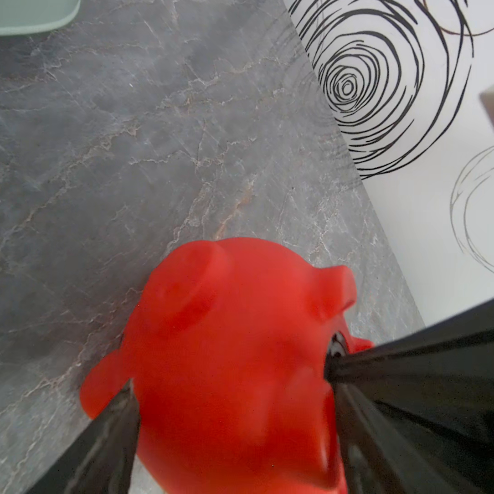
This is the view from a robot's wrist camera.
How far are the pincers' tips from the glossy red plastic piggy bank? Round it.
~2cm.
